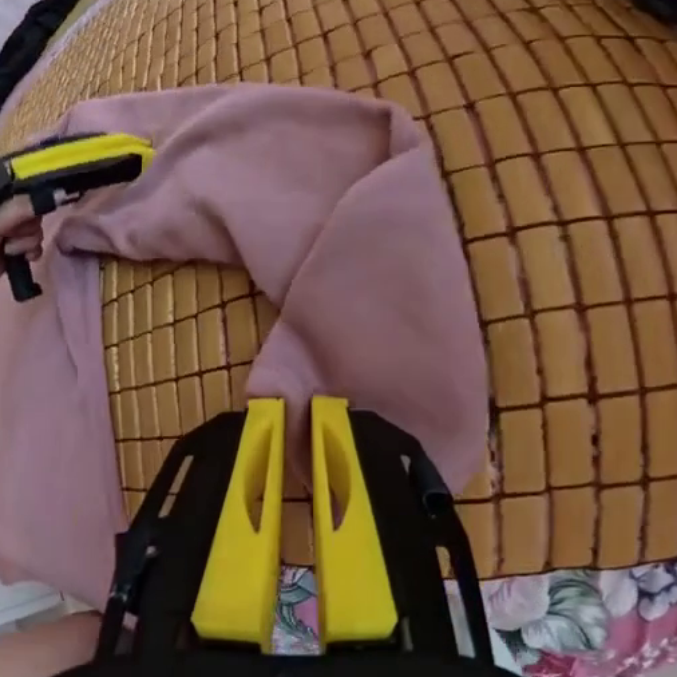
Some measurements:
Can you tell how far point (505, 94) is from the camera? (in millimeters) Maybe 179 mm.
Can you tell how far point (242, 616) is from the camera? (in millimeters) Maybe 51 mm.
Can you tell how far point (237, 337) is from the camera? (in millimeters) Maybe 224 mm.
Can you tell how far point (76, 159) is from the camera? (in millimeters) Maybe 194 mm.
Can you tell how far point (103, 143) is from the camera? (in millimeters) Maybe 206 mm.
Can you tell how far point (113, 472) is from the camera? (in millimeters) Maybe 256 mm.
